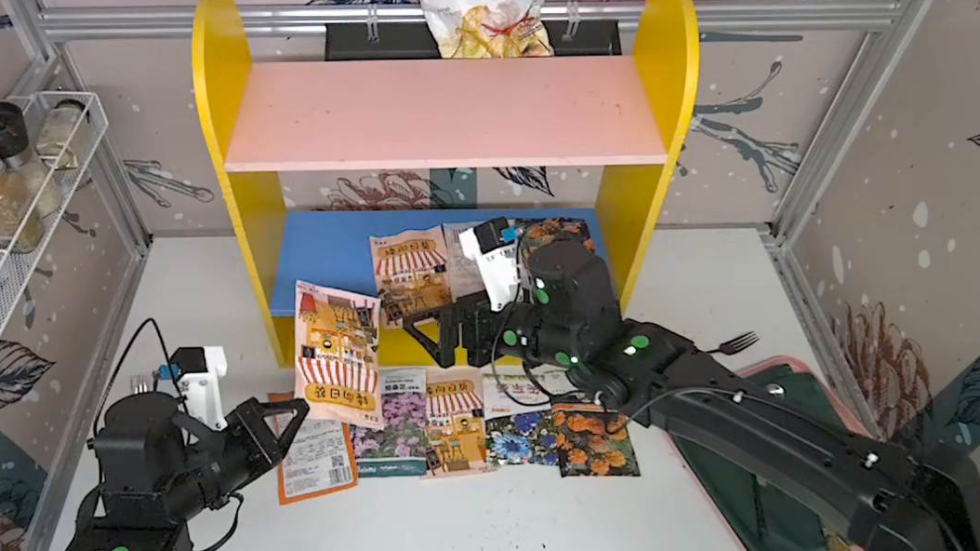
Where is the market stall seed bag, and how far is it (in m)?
(456, 421), 0.986 m
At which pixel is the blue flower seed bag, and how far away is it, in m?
(504, 447), 0.955 m
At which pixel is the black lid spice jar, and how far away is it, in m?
(1, 127), 0.742 m
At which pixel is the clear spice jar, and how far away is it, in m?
(57, 146), 0.847 m
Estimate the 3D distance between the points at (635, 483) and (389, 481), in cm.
33.9
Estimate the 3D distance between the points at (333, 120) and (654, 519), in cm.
64.7
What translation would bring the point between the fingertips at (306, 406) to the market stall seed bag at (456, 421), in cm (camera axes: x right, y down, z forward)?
17.3, 6.6, 25.4
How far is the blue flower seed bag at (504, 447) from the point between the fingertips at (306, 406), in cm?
34.2
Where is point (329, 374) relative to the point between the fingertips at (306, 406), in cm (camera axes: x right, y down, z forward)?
2.0, -3.0, 3.4
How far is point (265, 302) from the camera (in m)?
0.93
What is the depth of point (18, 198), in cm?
74.9
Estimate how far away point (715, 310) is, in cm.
112.0
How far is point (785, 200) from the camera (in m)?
1.22
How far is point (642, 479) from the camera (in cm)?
92.6
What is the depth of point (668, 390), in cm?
55.2
